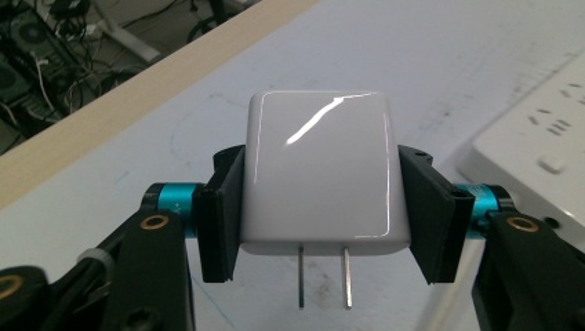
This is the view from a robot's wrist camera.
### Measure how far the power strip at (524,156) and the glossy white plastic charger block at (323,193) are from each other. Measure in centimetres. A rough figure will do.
18 centimetres

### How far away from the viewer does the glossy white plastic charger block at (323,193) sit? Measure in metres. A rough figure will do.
0.09 metres

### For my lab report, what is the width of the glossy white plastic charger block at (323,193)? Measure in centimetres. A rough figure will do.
5 centimetres

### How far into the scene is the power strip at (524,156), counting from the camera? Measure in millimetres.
198 millimetres

